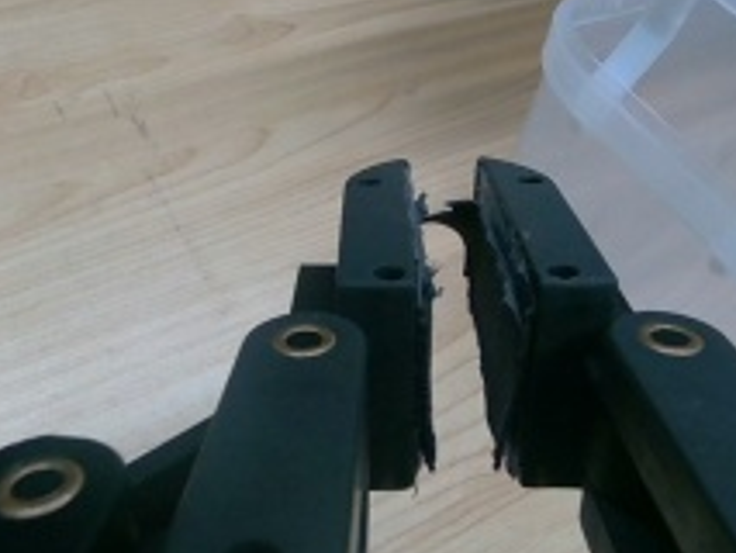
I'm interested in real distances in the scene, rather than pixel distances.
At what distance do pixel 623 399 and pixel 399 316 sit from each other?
0.025 metres

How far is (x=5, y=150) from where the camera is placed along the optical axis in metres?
0.289

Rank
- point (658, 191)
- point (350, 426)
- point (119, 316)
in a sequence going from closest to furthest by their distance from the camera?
point (350, 426), point (658, 191), point (119, 316)

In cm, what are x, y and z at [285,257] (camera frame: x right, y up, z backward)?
(-3.1, 0.7, -28.1)

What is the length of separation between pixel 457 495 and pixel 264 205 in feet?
0.430

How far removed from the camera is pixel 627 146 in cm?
20.5

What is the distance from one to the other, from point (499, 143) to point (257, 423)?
29.1cm

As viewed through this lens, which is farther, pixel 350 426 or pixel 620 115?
pixel 620 115

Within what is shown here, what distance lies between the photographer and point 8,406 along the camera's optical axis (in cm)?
23.1

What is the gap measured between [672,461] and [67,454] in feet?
0.164

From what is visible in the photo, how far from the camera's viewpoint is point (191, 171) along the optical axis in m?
0.298

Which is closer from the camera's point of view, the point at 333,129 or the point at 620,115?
the point at 620,115

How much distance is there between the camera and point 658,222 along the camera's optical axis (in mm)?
212

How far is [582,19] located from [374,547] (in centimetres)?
17.2

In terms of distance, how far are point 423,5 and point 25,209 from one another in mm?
229

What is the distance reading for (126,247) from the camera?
0.272 metres

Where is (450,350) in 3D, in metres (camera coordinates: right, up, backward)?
(0.030, -0.026, -0.268)

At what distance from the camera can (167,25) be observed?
1.142 ft

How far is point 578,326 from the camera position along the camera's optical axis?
81 mm

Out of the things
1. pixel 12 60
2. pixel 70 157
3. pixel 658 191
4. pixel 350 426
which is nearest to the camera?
pixel 350 426

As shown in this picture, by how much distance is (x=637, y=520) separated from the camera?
76 millimetres

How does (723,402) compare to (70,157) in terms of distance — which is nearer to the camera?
(723,402)

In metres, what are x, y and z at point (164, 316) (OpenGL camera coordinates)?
(-0.069, -0.013, -0.258)
